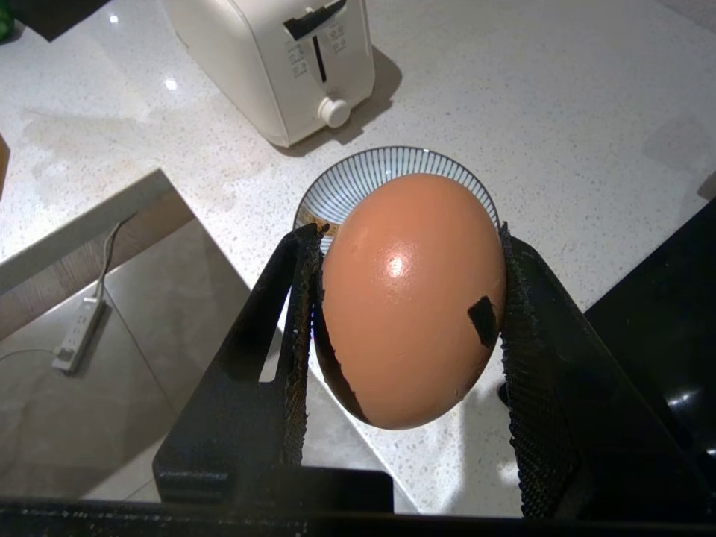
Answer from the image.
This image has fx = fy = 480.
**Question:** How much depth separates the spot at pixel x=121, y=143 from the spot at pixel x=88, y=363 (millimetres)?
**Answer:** 784 mm

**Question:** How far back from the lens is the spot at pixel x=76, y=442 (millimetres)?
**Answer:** 1224 mm

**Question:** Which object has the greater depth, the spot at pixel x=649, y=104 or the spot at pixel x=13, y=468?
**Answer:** The spot at pixel x=13, y=468

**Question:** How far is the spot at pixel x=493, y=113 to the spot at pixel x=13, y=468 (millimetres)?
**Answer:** 1393 mm

